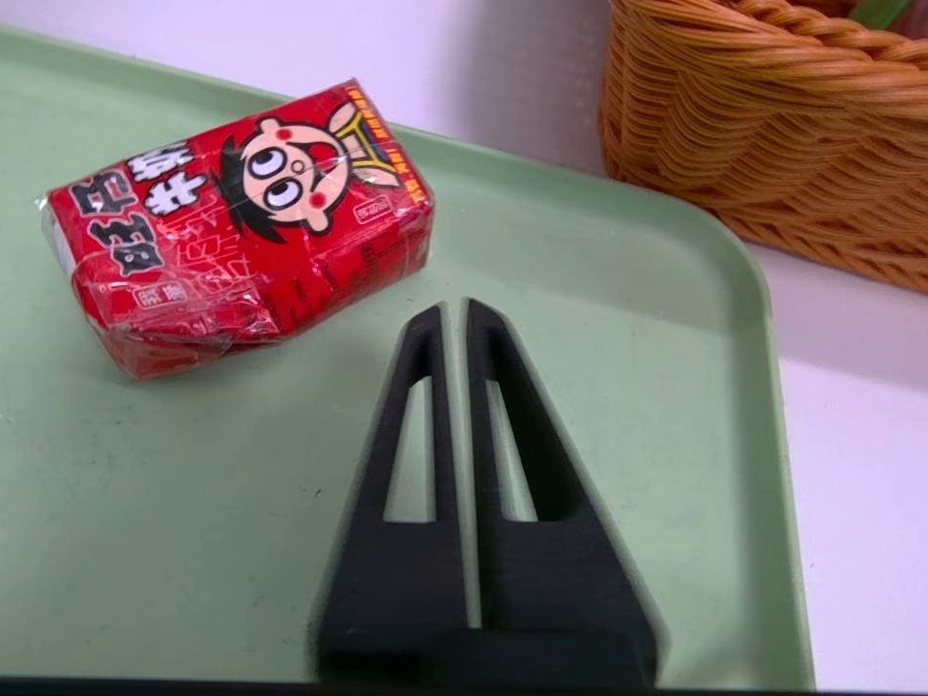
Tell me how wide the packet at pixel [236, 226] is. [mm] approx. 57 millimeters
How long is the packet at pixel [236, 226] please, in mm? approx. 88 millimeters
